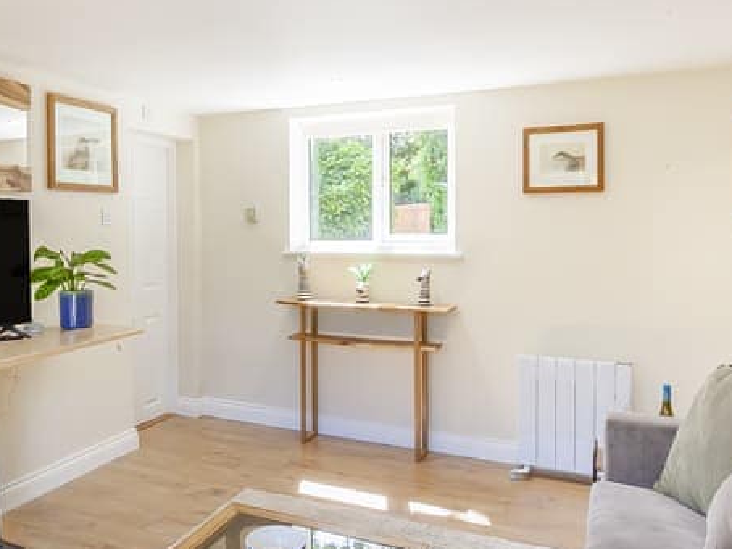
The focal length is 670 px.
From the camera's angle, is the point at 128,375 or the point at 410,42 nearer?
the point at 410,42

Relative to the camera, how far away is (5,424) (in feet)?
10.3

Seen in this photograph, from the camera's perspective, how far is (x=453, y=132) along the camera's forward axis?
4.30 m

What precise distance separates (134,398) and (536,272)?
2.68 metres

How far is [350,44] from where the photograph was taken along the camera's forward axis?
3.00 metres

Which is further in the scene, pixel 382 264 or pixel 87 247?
pixel 382 264

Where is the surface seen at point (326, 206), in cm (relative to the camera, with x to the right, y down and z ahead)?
(-30, -48, 470)

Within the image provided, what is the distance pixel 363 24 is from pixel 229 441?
282 centimetres

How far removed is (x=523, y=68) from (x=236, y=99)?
1.72 m

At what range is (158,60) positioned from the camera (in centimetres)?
312

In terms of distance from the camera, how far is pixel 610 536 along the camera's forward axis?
2.25 metres

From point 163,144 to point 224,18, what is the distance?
2.30m

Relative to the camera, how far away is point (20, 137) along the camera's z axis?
3.14 metres

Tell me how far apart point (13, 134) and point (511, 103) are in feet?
9.27

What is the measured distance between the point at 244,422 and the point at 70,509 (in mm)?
1706

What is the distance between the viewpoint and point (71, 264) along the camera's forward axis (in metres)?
3.16

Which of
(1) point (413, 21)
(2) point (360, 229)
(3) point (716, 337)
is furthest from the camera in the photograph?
(2) point (360, 229)

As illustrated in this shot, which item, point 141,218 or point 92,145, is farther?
point 141,218

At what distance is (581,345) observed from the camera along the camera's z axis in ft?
13.5

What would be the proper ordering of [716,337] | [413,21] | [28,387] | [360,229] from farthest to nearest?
[360,229], [716,337], [28,387], [413,21]

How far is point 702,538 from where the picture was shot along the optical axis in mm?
2270

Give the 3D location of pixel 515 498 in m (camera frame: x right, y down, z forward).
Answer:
(0.74, 1.16, 3.73)

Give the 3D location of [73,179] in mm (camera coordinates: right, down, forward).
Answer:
(-1644, -535, 3508)
